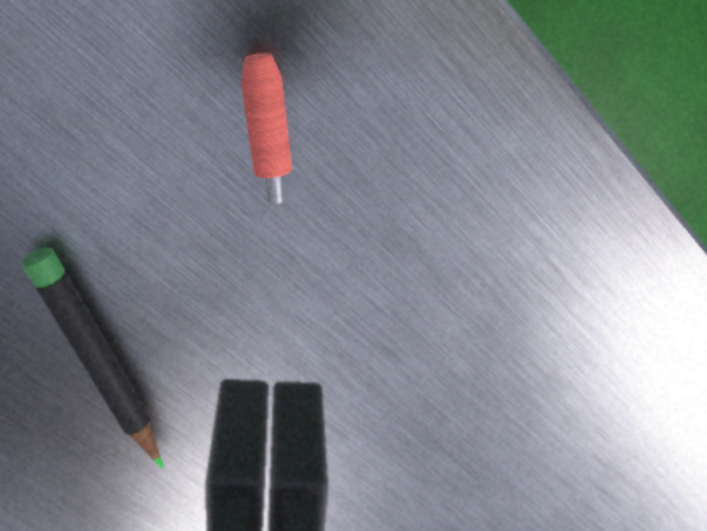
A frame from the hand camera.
> What's the hand-relative offset to the plug?
0.005 m to the left, 0.010 m up and 0.124 m forward to reach the plug.
> quick check: the marker at (89, 346) left or right of the tool tip
Confirmed: left.
> What is the depth gap between the gripper fingertips and the marker at (89, 346), along the approach direction only?
Estimated 0.124 m.
> How far away is the point at (639, 222) from the hand's fingertips?
roughly 0.187 m
